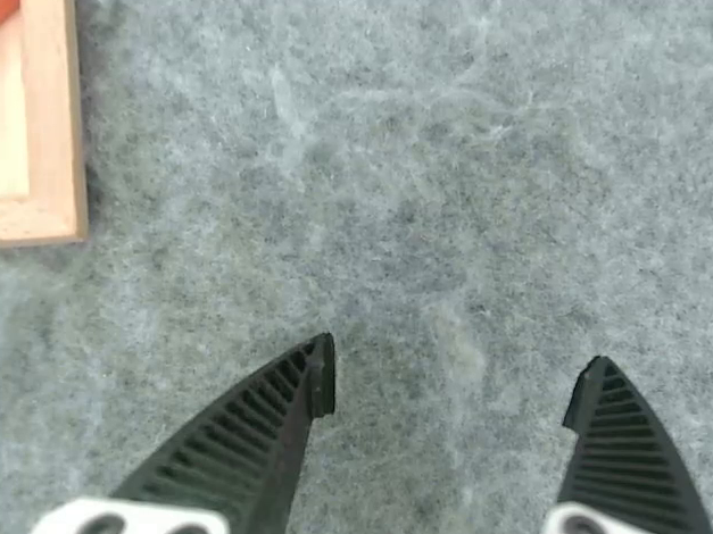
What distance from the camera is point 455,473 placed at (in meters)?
0.145

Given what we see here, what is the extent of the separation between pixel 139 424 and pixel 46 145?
7.0 cm

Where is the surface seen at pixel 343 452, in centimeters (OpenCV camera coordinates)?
(-0.3, 5.0, 13.8)

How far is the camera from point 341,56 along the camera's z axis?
0.502 ft

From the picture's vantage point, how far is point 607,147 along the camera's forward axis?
17.2cm

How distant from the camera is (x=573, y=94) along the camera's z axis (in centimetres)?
17.1

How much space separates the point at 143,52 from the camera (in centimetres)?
14.0

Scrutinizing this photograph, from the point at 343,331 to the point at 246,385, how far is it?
1.71 inches

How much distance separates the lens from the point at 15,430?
0.122 m

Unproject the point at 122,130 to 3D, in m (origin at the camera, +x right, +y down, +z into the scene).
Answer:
(-0.061, -0.036, 0.136)

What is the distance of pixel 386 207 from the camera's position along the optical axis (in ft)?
0.493

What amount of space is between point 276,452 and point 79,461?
0.063 metres

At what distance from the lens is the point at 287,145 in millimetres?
145

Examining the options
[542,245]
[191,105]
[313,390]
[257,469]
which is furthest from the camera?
[542,245]

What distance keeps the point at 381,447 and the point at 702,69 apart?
17.8 centimetres

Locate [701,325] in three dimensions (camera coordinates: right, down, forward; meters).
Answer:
(0.118, 0.020, 0.173)

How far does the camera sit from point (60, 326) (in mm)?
127

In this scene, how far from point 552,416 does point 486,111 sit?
0.097m

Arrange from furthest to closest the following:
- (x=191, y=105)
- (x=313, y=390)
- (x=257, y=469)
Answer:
1. (x=191, y=105)
2. (x=313, y=390)
3. (x=257, y=469)

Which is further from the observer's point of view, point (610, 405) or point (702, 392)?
point (702, 392)

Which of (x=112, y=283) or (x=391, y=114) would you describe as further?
(x=391, y=114)

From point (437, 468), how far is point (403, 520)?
0.054ft

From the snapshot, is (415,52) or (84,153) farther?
(415,52)
